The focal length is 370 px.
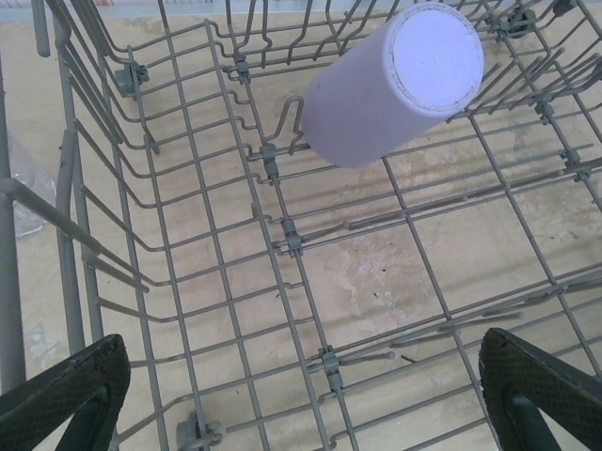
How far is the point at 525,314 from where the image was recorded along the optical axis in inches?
13.74

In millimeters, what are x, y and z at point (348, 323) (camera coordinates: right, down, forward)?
(46, 91, 330)

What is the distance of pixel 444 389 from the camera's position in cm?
31.9

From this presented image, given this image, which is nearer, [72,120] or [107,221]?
[72,120]

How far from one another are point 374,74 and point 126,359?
0.180 m

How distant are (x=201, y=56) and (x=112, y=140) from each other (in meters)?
0.202

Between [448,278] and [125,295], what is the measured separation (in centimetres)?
29.9

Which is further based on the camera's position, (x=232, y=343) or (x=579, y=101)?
(x=579, y=101)

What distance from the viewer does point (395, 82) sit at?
19.3 centimetres

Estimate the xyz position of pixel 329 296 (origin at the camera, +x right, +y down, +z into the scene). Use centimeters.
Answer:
(3.0, 6.7, 33.7)

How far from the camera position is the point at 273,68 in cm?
42.1

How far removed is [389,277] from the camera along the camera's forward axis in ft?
1.143

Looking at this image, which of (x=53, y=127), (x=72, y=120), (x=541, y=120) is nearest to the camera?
(x=72, y=120)

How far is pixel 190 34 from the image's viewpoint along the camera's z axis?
16.78 inches

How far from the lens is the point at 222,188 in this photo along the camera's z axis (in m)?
0.361

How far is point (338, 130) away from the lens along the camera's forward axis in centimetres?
26.1

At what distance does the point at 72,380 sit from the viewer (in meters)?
0.075

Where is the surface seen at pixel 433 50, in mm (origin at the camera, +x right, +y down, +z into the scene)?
(72, -92, 193)

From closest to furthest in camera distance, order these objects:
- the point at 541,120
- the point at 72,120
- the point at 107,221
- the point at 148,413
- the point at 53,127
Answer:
the point at 72,120 → the point at 148,413 → the point at 107,221 → the point at 53,127 → the point at 541,120

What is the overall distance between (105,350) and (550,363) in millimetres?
97

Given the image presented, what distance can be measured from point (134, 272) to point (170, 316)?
0.074m

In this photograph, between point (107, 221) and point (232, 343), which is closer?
point (232, 343)

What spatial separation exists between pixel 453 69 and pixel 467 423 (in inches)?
11.31
